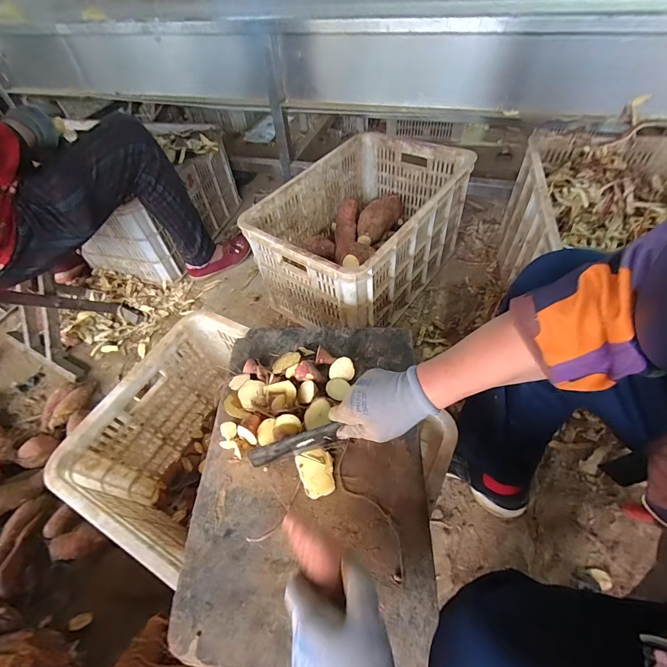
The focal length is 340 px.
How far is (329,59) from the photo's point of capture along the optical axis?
97.8 centimetres

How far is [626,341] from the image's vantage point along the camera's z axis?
0.893 feet

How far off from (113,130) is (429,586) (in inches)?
37.61

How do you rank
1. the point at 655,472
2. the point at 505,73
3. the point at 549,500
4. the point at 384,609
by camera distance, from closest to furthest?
the point at 655,472
the point at 384,609
the point at 549,500
the point at 505,73

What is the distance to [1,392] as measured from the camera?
0.886 m

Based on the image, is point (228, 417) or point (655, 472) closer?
point (655, 472)

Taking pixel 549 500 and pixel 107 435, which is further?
pixel 549 500

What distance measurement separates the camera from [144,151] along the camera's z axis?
75.7 cm

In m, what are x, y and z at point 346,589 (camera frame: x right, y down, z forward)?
(0.011, 0.222, 0.287)

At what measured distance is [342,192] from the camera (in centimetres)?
106.3

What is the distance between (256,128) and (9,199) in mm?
1392

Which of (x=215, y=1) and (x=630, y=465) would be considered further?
(x=215, y=1)

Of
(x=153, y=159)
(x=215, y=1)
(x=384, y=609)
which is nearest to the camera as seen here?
(x=384, y=609)

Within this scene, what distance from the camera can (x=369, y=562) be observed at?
38.7cm

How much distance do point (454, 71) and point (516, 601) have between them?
3.700ft

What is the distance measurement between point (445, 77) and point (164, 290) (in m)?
1.010

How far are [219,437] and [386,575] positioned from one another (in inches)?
11.00

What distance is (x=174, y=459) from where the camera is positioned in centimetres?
74.2

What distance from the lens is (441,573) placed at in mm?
612

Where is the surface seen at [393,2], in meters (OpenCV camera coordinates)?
(0.209, -1.160, 1.219)

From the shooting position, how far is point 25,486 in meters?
0.709

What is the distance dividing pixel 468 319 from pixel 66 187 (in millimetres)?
935

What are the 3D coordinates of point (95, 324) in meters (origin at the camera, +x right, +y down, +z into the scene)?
(-0.709, -0.025, 1.010)
